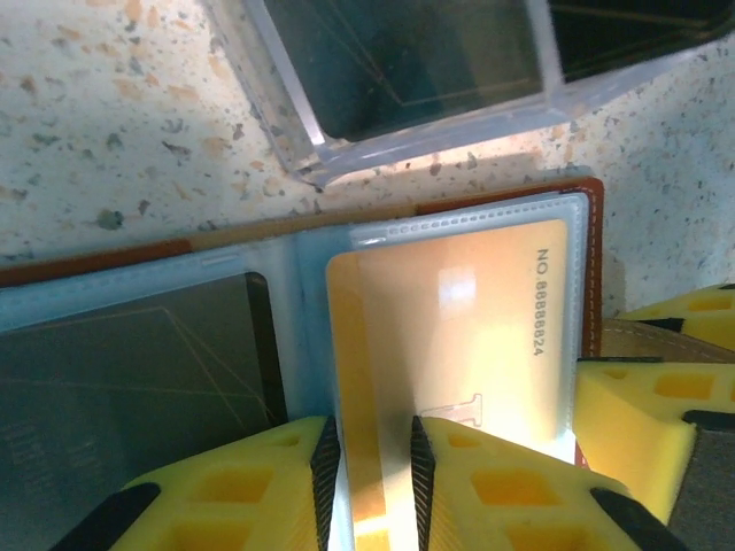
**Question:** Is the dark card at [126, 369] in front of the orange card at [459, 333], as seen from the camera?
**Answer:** Yes.

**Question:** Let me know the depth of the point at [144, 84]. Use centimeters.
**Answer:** 6.9 cm.

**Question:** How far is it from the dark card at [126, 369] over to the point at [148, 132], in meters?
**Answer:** 0.038 m.

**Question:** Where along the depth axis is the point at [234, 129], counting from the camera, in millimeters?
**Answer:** 77 mm.

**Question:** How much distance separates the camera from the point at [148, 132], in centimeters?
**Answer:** 7.1 cm.

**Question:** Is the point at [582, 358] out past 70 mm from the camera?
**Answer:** Yes.

